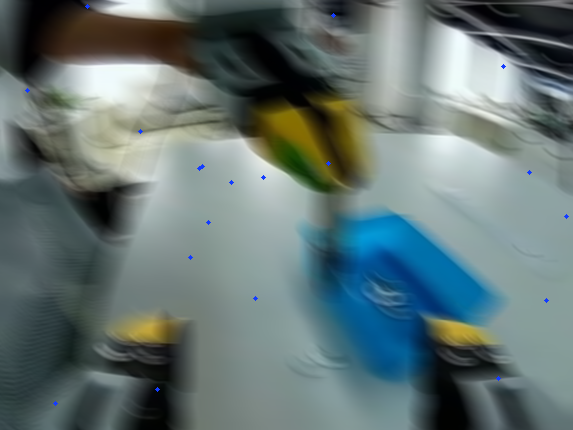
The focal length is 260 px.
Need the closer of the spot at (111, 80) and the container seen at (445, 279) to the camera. The container seen at (445, 279).
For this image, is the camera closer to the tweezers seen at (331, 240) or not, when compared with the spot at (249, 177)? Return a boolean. True
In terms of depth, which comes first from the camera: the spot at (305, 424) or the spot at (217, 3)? The spot at (217, 3).
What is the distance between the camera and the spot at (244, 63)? 12.9 cm.
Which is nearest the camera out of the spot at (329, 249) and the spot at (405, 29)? The spot at (329, 249).
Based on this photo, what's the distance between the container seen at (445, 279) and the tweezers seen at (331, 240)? 17.5 cm.
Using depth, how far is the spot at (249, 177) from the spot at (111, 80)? 460.1 cm.
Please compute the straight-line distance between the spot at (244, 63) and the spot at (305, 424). 23.9 cm.
